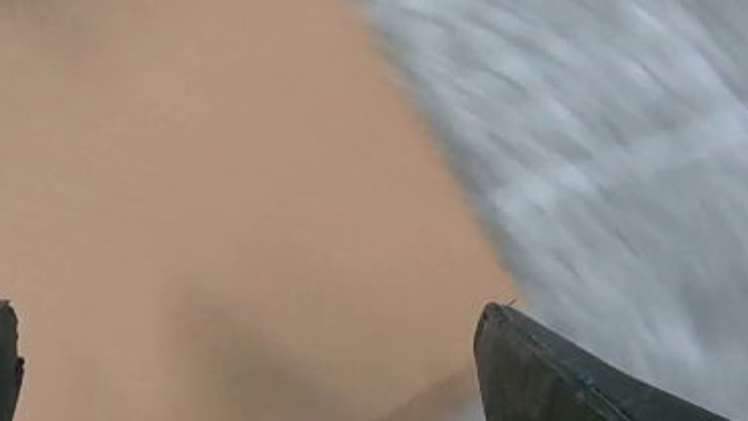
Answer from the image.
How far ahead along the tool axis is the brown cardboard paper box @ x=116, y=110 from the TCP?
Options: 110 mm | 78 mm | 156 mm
78 mm
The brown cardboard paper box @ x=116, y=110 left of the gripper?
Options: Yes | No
Yes
